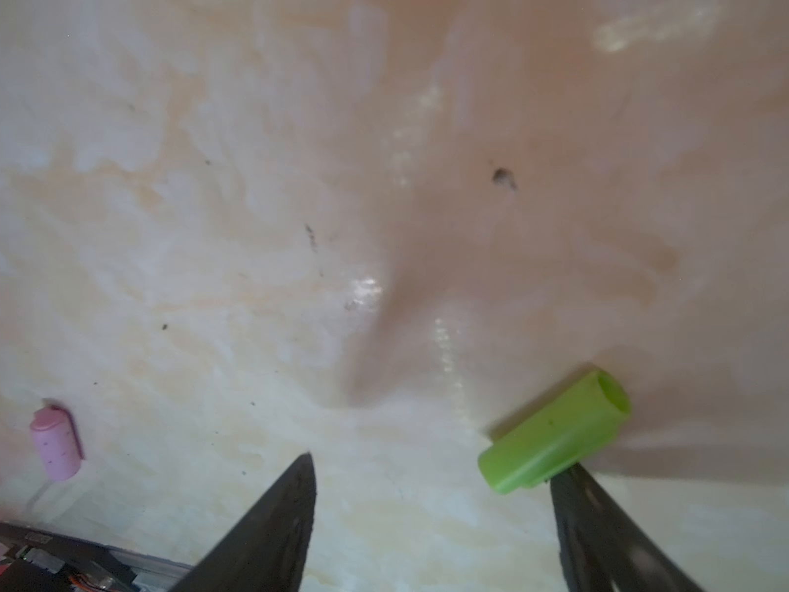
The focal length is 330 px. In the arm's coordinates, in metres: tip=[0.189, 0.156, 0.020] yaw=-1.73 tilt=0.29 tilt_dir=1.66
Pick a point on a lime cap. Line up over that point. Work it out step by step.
Lime cap: pixel (553, 433)
Where the gripper would land: (438, 436)
Gap right in the image ≈ 0.030 m
Gap up in the image ≈ 0.021 m
Image right, in the arm's axes = (cos(yaw), sin(yaw)) = (cos(-1.73), sin(-1.73)) = (-0.159, -0.987)
Image up, in the arm's axes = (-sin(yaw), cos(yaw)) = (0.987, -0.159)
Move = gap right * image right + gap up * image up = 0.030 * (-0.159, -0.987) + 0.021 * (0.987, -0.159) = (0.016, -0.033) m
Target = tip + move = (0.189, 0.156) + (0.016, -0.033) = (0.205, 0.123) m
Distance to move = sqrt(0.016^2 + (-0.033)^2) = 0.037 m
Lined up before the move (within 0.02 m)? 0.037 >= 0.02, so no
